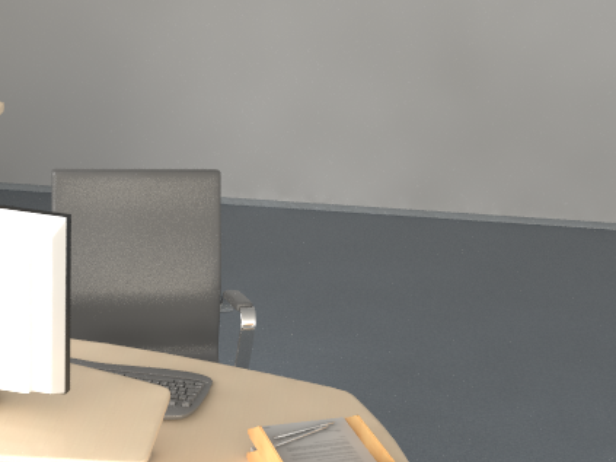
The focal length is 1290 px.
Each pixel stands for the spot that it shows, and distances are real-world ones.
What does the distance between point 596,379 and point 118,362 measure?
8.02ft

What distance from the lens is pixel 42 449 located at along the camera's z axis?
254 centimetres

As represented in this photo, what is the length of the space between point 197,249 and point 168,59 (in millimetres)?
3228

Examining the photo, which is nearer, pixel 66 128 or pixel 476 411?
pixel 476 411

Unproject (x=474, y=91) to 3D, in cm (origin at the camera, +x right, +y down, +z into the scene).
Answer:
(89, -75, 687)

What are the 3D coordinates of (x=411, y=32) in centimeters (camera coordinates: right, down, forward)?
(55, -105, 679)

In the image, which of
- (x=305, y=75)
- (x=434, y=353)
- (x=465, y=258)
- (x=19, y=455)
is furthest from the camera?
(x=305, y=75)

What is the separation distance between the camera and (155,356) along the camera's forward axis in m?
3.36

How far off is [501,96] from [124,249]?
3.52 meters

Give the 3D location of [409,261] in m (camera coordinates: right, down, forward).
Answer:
(0.50, 0.15, 6.36)

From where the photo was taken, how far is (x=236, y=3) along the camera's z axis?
6796 mm

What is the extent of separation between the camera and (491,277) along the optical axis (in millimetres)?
6199

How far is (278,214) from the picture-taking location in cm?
697

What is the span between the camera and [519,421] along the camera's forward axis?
4.73m

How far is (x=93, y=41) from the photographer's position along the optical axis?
6.90 metres

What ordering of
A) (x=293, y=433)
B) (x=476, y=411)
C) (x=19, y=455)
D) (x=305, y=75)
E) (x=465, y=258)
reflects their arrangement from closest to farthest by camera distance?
(x=19, y=455) < (x=293, y=433) < (x=476, y=411) < (x=465, y=258) < (x=305, y=75)

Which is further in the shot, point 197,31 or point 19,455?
point 197,31

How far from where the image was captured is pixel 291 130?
6.99 meters

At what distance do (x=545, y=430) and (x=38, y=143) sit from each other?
3.55 metres

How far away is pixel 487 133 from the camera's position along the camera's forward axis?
6936 millimetres

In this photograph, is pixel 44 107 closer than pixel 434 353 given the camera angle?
No

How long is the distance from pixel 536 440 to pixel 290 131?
113 inches

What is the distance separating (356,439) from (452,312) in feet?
9.77
